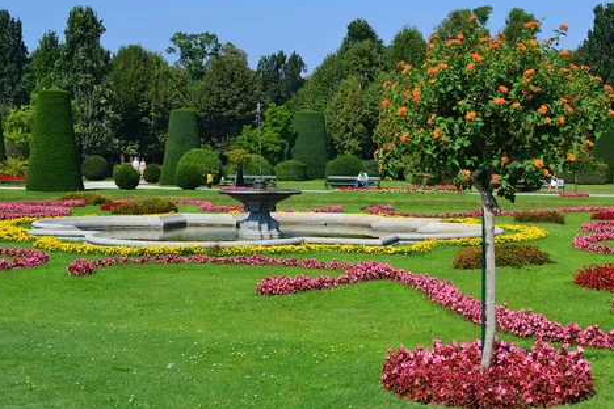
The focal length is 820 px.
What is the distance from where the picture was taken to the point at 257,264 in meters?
14.2

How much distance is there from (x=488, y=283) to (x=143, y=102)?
58912 millimetres

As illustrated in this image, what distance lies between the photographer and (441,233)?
688 inches

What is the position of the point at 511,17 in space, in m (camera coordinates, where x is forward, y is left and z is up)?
(58.92, -14.90, 13.66)

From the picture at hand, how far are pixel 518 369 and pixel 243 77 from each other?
6043cm

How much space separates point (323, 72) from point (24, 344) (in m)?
60.9

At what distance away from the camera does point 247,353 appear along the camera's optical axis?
7.52 metres

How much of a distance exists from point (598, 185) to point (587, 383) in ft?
137

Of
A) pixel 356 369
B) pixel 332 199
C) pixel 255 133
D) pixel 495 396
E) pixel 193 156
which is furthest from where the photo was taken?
pixel 255 133

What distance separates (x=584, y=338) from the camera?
8.03 meters

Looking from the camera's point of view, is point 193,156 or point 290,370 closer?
point 290,370

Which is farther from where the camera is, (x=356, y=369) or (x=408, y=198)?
(x=408, y=198)

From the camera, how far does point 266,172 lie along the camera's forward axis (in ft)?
145

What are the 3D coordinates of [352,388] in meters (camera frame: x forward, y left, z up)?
(6.34, -0.35, -1.42)

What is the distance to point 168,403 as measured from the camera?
6.08m

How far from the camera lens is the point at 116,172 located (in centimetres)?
3641

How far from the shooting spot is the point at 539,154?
6.24m

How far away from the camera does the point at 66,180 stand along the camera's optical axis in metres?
33.0

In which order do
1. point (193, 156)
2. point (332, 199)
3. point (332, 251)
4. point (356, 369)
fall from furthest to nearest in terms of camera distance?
1. point (193, 156)
2. point (332, 199)
3. point (332, 251)
4. point (356, 369)

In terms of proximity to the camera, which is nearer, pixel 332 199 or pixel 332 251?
pixel 332 251

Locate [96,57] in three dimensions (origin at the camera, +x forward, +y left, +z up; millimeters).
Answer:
(58280, 14962, 10498)

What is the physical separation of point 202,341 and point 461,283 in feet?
16.4

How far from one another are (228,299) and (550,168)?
5.80 meters
